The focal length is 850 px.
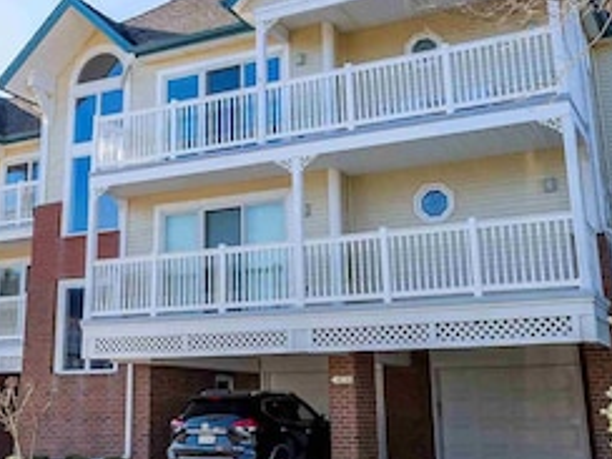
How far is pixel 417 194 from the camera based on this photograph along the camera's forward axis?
15300 mm

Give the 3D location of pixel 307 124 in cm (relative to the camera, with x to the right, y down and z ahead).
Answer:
(1, -182, 1455)

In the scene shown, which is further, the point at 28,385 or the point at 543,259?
the point at 28,385

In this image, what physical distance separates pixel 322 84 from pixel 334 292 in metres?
3.57

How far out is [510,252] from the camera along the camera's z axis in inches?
497

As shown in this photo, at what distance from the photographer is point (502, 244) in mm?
12719

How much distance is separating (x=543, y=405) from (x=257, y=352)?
518 cm

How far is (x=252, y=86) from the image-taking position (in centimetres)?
1648

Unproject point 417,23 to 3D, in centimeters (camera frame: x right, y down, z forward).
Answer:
(204, -381, 1557)

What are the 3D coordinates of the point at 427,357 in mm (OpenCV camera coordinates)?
(2190, 2280, 16254)

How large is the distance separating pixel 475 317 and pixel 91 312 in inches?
277

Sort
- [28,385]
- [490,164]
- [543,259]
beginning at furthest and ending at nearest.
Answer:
[28,385]
[490,164]
[543,259]

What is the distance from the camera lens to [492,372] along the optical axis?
15815mm

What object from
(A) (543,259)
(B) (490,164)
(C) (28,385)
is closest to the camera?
(A) (543,259)

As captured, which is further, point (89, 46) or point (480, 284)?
point (89, 46)

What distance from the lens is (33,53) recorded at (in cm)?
1856

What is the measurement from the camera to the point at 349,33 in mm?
16204

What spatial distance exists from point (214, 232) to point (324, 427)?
4148mm

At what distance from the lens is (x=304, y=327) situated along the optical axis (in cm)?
1358

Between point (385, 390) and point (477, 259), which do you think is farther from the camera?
point (385, 390)

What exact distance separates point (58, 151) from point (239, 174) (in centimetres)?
564

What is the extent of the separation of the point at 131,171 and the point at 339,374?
213 inches

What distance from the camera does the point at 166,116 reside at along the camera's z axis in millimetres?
15915
